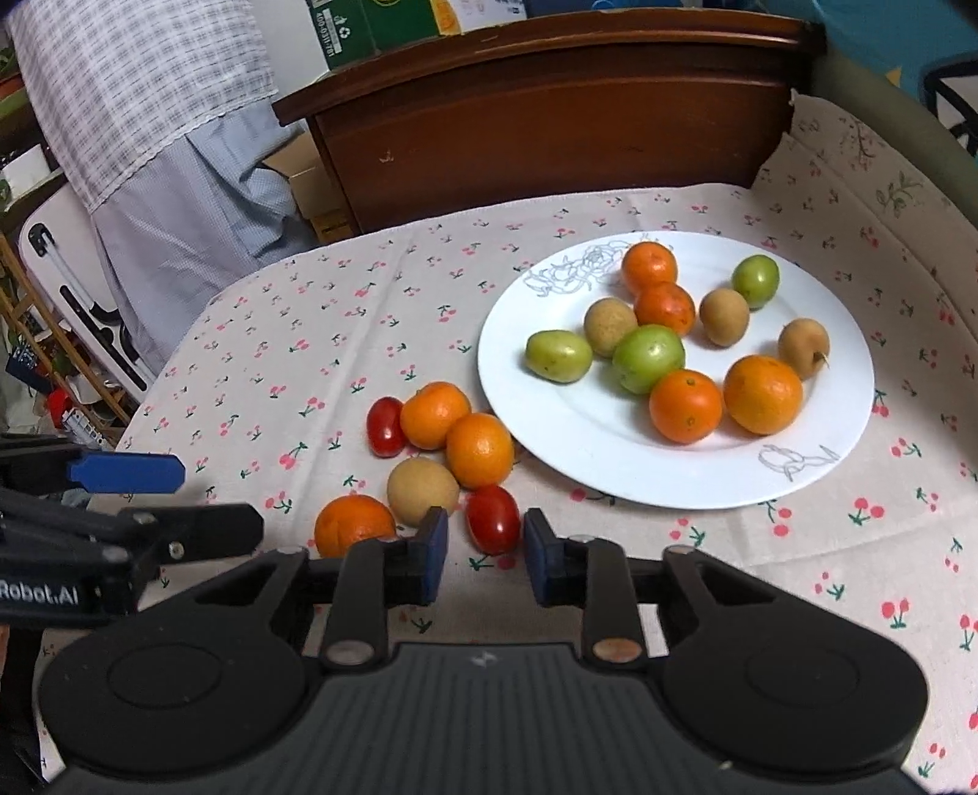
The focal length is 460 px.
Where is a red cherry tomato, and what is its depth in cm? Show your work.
Position in the image: (490, 512)
Edge pixels: (485, 487), (502, 554)
Size in the image = √((502 − 485)² + (554 − 487)²) = 69 px
Actual size ≈ 2.6 cm
Depth = focal length × actual size ÷ size in the image = 460 × 2.6 ÷ 69 = 17.3 cm
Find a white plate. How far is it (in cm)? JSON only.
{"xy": [596, 434], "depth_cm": 18.5}
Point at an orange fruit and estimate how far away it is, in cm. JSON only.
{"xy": [762, 388], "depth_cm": 15.2}
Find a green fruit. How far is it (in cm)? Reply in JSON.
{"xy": [650, 351], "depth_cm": 18.2}
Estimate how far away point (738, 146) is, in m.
0.30
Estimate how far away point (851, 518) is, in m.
0.13
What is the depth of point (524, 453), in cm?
19.9
